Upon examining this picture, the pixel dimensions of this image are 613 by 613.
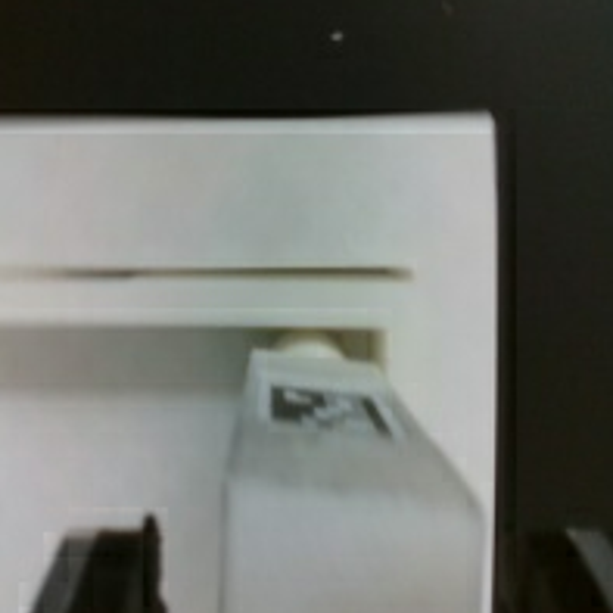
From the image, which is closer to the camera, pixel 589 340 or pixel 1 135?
pixel 1 135

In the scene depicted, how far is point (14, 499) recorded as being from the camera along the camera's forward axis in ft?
0.480

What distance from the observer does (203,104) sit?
14.5 cm

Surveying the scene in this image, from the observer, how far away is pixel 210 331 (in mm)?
146

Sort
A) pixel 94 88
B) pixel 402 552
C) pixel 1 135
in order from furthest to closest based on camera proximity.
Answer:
1. pixel 94 88
2. pixel 1 135
3. pixel 402 552

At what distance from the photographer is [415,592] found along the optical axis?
0.205ft

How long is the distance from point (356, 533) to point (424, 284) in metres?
0.065

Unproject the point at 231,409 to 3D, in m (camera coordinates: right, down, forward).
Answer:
(-0.022, 0.017, 0.147)

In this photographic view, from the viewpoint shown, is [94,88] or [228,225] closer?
[228,225]

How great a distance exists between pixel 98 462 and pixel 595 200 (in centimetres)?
15.6

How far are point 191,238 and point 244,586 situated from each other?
0.067 m

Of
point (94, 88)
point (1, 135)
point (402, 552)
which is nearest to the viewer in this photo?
point (402, 552)

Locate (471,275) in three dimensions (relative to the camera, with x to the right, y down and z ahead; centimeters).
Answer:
(4.0, -0.4, 12.0)

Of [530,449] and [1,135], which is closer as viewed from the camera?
[1,135]

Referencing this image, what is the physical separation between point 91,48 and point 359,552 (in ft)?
0.401

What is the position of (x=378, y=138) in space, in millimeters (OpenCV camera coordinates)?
(17, -23, 118)

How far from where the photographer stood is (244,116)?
0.145 metres

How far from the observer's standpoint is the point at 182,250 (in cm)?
11.8

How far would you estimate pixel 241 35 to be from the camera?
144 mm

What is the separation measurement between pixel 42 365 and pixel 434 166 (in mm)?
116

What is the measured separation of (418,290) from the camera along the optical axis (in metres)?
0.120

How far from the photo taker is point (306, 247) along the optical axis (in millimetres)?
119
